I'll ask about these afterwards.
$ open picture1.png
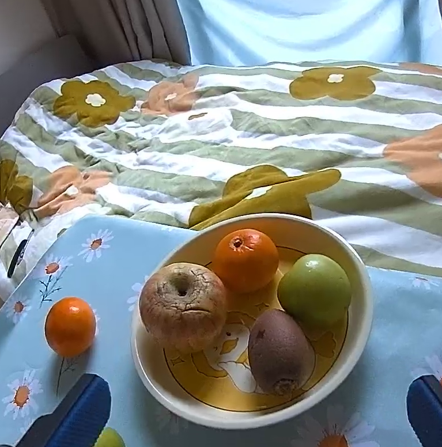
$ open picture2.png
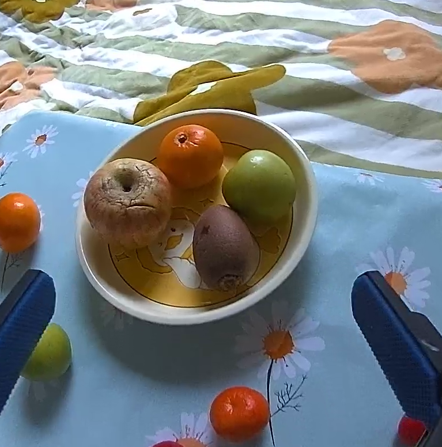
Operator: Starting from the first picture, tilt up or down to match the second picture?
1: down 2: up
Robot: 1: down
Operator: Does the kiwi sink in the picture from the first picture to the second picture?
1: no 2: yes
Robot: 1: no
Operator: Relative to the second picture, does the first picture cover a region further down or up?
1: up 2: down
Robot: 1: up
